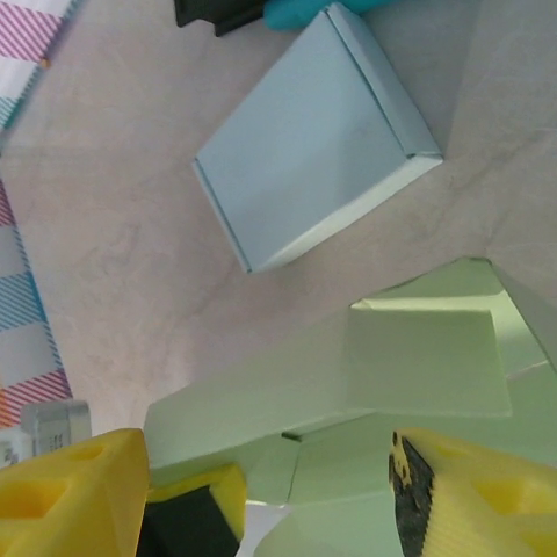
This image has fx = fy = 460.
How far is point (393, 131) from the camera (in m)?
0.247
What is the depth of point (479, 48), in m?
0.247
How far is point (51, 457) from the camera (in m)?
0.078
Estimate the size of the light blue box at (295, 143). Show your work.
Real size ≈ 15.5 cm
Edges: (210, 199), (396, 78)
Size in the image = sqrt((396 - 210)^2 + (199 - 78)^2) = 222 px
